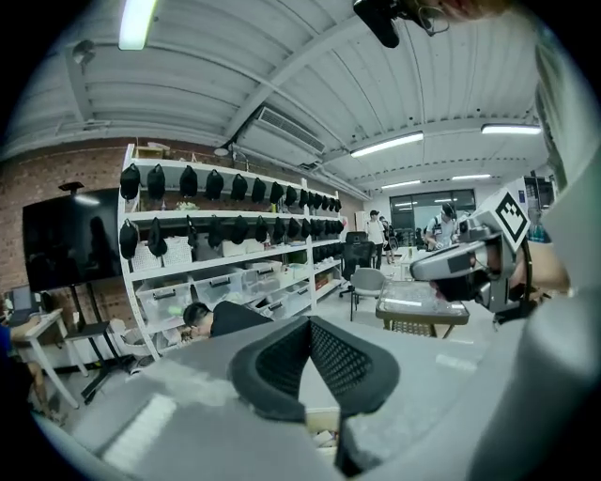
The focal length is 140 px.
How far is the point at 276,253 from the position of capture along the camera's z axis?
5.164 feet

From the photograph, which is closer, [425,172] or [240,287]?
[240,287]

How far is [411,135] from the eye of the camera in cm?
136.9

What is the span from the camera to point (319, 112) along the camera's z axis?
150.8 cm

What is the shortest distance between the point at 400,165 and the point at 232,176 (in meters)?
3.778

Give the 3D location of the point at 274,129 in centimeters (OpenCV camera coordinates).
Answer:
(-36.8, -146.5, 152.2)

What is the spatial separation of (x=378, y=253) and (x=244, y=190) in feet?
9.637

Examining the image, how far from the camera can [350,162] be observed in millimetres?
2954

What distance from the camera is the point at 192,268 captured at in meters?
0.932

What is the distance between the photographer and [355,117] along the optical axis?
62.13 inches

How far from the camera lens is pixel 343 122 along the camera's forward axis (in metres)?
1.702

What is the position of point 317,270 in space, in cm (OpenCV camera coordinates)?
(22.1, 41.6, 211.6)

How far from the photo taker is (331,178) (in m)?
3.105

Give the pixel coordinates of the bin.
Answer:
[323, 426]

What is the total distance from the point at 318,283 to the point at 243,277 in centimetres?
145.8

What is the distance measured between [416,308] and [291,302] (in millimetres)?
1340

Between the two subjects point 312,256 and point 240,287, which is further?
point 312,256

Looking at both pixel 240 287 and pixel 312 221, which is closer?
pixel 240 287
